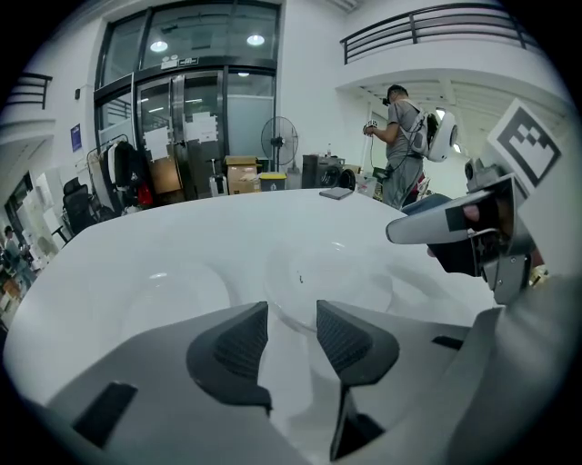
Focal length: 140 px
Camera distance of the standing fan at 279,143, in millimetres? It's roughly 1980 mm from the lens.
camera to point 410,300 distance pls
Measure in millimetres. Roughly 129 mm from the viewpoint.
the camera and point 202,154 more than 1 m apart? Yes
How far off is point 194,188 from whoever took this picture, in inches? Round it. That's 89 in.
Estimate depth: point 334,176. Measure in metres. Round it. Around 2.26 m.
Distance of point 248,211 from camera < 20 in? Yes
